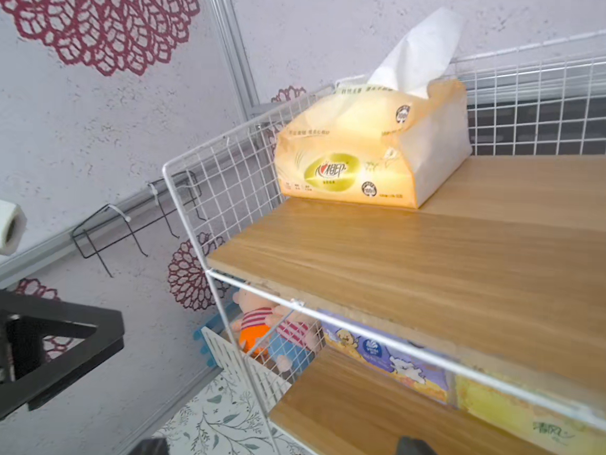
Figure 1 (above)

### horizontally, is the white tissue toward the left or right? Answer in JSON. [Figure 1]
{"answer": "right"}

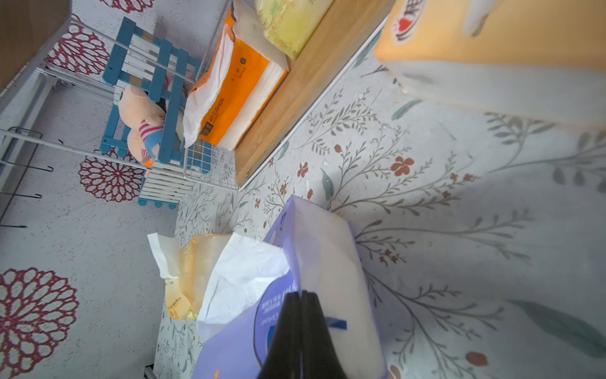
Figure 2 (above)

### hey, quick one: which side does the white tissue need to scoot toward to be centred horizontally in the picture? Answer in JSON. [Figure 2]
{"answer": "right"}

